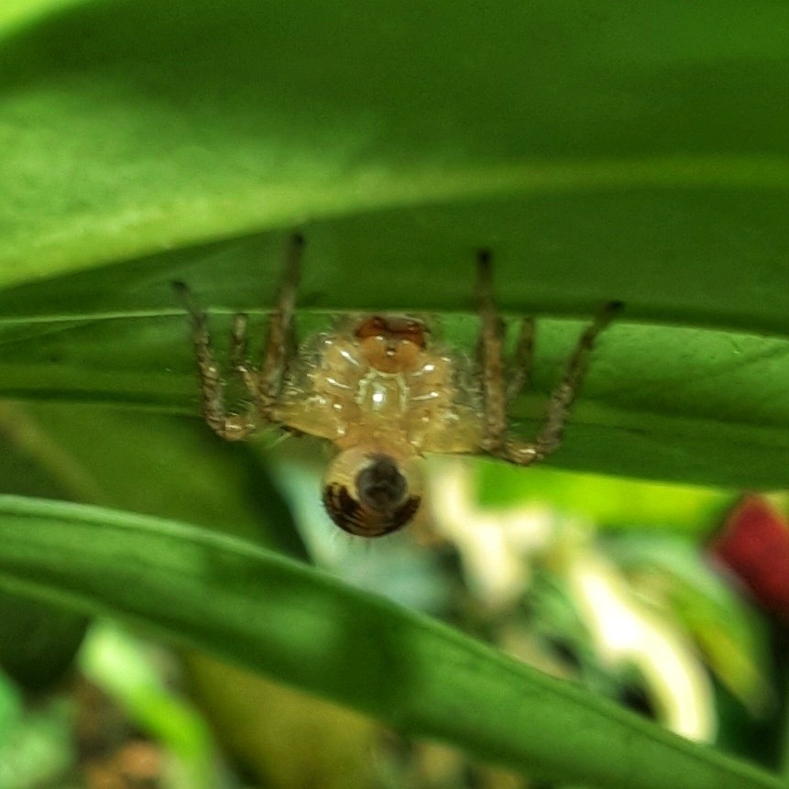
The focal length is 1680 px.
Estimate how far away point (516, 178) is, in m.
0.036
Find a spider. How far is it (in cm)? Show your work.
Location: (382, 395)
Edge pixels: (202, 384), (569, 406)
Span in pixels = √((569 − 202)² + (406 − 384)²) = 368 px
True span ≈ 1.1 cm
Depth = focal length × true span ÷ span in pixels = 1680 × 1.1 ÷ 368 = 5.0 cm
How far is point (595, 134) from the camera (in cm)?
3.5
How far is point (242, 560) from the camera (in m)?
0.039
